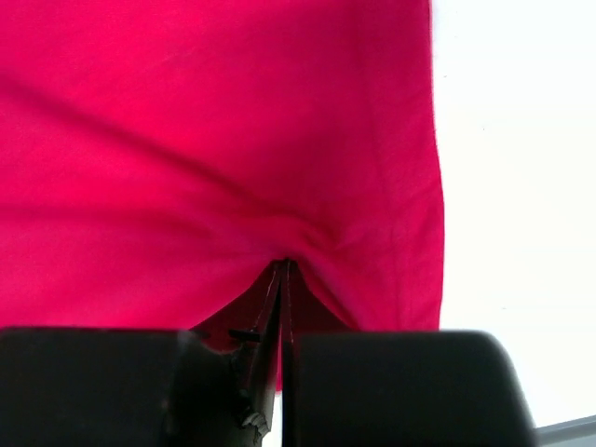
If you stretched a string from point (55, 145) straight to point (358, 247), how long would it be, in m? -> About 0.12 m
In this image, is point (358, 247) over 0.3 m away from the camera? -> No
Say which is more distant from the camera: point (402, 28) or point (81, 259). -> Point (81, 259)
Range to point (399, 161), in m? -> About 0.14 m
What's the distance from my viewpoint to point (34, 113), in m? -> About 0.12 m
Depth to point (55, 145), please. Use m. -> About 0.12 m
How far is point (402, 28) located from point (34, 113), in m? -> About 0.12 m
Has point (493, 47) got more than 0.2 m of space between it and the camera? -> No
